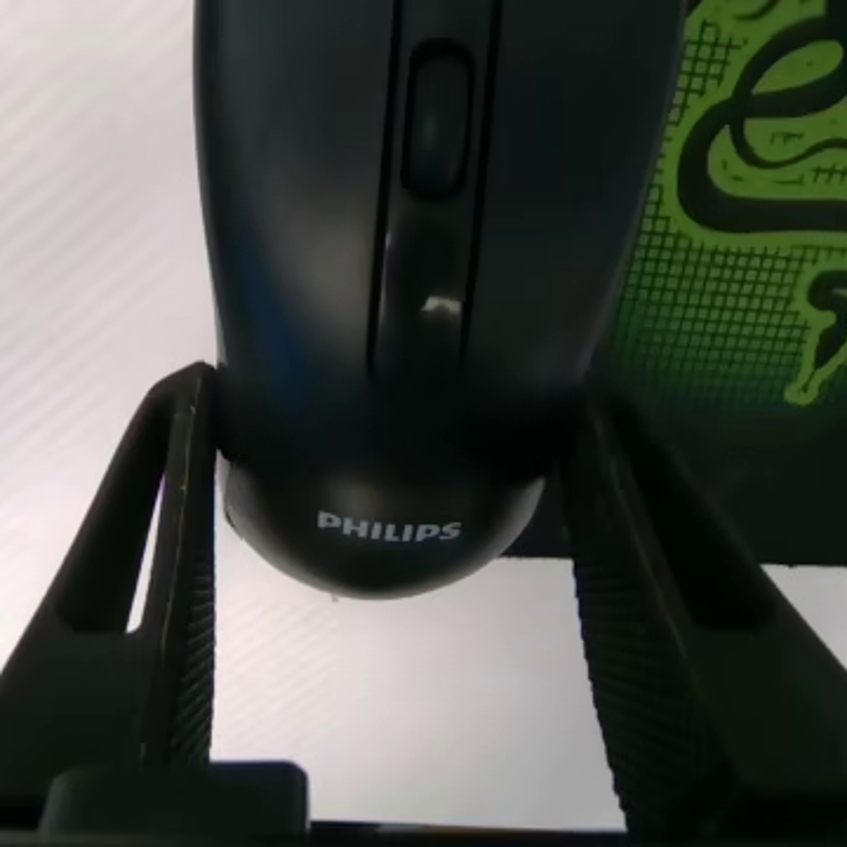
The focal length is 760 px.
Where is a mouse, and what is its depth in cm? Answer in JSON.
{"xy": [427, 130], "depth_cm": 8.5}
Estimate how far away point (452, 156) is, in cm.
8.6
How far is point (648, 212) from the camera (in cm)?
18.8
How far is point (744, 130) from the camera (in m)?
0.183
